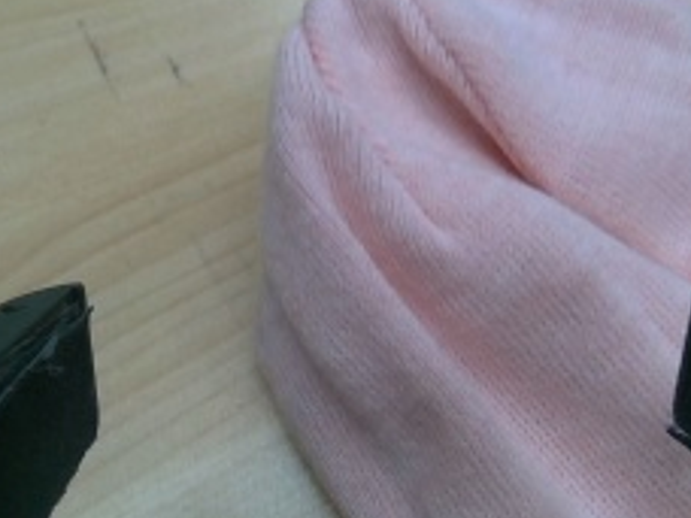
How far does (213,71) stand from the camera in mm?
214

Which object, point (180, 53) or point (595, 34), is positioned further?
point (180, 53)

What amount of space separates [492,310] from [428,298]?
0.013m

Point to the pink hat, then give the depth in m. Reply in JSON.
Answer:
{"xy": [583, 286], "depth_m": 0.124}

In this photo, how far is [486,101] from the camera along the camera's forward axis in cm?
15.2

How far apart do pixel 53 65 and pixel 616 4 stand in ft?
0.558

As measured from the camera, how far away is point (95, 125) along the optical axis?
0.655ft

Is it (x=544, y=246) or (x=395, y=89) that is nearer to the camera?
(x=544, y=246)

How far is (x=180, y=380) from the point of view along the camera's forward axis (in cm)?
15.8

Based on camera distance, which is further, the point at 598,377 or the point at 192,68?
the point at 192,68

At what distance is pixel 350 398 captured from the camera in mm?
140

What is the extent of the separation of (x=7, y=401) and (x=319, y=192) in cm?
8.5

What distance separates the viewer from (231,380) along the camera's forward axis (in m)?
0.158

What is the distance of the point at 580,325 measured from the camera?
0.120 metres

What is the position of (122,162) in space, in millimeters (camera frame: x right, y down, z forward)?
(-66, -29, 193)

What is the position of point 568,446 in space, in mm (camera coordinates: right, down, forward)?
(40, 34, 120)

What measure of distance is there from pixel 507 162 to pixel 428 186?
25 millimetres

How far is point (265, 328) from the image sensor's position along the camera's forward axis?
0.156 metres
